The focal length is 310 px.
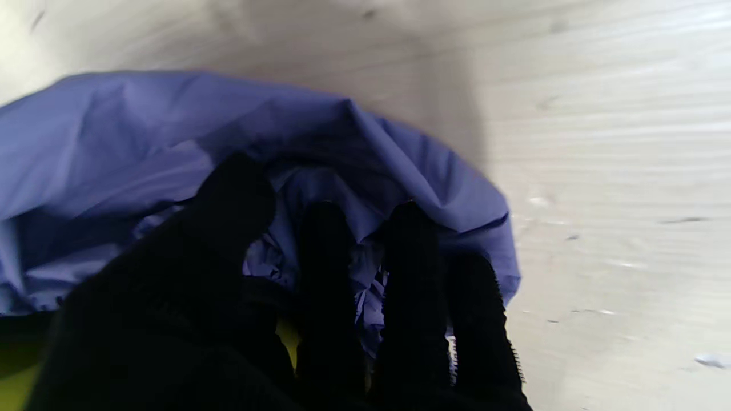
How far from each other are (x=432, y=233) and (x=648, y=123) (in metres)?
0.060

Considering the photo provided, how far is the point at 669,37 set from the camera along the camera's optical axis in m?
0.063

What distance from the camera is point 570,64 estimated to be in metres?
0.073

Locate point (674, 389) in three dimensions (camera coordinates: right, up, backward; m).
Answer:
(0.148, -0.081, -0.139)

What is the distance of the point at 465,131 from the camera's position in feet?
0.311

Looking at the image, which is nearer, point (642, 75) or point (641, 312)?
point (642, 75)

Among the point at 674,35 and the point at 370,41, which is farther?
the point at 370,41

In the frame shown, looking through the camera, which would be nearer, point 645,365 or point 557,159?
point 557,159

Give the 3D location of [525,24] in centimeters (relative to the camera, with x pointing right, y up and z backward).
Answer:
(4.0, 4.4, -7.2)

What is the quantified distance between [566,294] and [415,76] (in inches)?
4.12

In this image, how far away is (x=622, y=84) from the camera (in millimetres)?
72

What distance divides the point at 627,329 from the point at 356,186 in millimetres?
125

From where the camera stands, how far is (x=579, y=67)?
7.3 cm

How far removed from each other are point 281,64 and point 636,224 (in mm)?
124

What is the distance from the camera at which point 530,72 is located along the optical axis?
77mm

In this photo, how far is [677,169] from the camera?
80mm

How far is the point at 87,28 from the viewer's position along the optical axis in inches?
5.23

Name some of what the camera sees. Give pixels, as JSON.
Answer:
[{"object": "blue rain cover", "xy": [143, 149]}]
